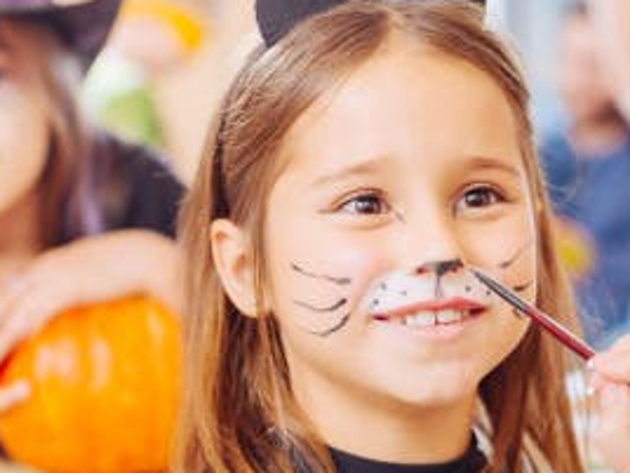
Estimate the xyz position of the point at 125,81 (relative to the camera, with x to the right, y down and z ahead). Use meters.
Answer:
(-0.31, -0.25, 2.58)

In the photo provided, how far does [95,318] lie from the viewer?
124 centimetres

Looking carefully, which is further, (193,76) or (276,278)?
(193,76)

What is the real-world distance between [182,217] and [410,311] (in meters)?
0.27

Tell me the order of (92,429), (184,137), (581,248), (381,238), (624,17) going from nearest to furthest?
(624,17) → (381,238) → (92,429) → (581,248) → (184,137)

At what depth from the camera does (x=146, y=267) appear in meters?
1.27

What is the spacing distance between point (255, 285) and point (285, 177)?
7 cm

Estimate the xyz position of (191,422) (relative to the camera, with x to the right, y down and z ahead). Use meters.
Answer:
(-0.08, 0.11, 0.98)

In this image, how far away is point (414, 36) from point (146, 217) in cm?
66

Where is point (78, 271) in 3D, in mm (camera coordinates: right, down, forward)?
(-189, 28, 1270)

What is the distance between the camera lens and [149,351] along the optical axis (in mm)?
1213

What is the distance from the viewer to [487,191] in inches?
36.2

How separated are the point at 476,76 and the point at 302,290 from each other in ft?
0.53

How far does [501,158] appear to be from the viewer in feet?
3.00

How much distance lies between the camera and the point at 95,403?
46.4 inches

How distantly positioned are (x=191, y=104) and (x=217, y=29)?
259 mm

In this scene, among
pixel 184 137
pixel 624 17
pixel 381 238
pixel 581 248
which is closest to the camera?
pixel 624 17

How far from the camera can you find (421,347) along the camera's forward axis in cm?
88

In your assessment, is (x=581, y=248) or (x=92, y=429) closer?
(x=92, y=429)

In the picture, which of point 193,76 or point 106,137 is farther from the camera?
point 193,76

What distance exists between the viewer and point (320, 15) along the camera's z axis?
37.5 inches

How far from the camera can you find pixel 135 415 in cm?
117

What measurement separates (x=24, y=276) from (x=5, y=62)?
9.6 inches
